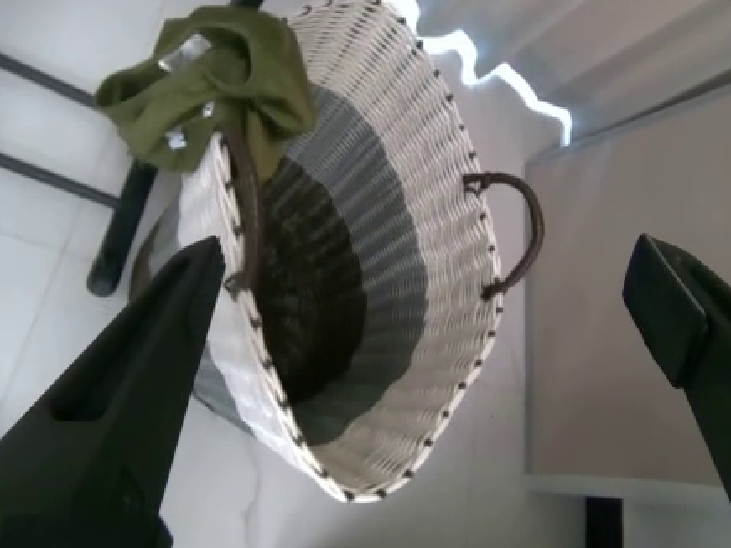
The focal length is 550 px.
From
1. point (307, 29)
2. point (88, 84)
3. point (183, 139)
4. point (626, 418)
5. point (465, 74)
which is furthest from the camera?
point (465, 74)

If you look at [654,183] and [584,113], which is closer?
[654,183]

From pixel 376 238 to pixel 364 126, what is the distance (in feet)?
0.554

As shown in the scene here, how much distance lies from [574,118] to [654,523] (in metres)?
1.041

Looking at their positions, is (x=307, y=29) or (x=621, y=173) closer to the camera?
(x=307, y=29)

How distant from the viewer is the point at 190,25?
0.456 meters

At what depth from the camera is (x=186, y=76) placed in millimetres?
446

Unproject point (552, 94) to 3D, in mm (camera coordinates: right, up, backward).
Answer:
(504, 484, -1443)

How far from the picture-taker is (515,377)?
1256mm

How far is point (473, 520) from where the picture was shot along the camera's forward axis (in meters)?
1.101

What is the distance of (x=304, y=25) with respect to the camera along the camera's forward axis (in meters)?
0.573

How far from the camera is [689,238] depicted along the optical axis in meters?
1.084

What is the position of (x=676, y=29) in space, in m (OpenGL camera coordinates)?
(0.695, 0.548, -1.175)

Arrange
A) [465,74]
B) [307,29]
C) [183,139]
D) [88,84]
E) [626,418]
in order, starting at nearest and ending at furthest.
[183,139]
[307,29]
[88,84]
[626,418]
[465,74]

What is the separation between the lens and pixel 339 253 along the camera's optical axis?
2.943 ft

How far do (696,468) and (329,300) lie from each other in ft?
2.358

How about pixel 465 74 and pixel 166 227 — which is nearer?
pixel 166 227

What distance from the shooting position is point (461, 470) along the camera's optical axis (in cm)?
111.1

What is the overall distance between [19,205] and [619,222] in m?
1.151

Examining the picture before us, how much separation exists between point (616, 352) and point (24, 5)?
1.223m

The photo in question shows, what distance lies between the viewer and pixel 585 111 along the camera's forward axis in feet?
4.846

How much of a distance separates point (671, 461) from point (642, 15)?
36.72 inches

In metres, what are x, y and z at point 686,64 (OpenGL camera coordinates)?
(0.766, 0.500, -1.255)
